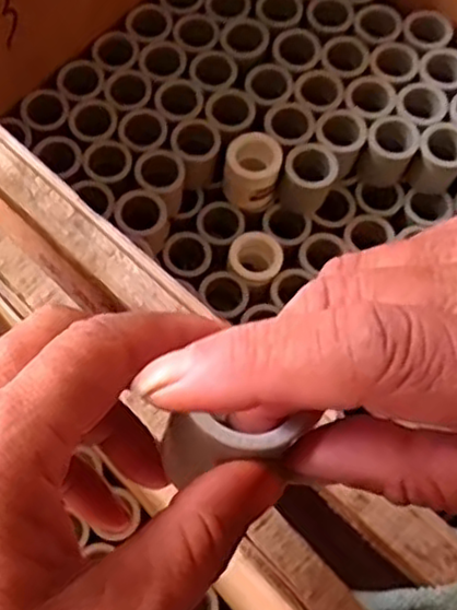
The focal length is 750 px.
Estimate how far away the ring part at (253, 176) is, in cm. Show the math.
Opposite edges: (253, 131), (253, 211)
Real span ≈ 5.1 cm
Span in pixels = 211 - 131 = 80 px
Depth = focal length · real span / span in pixels = 750 · 5.1 / 80 = 47.8 cm
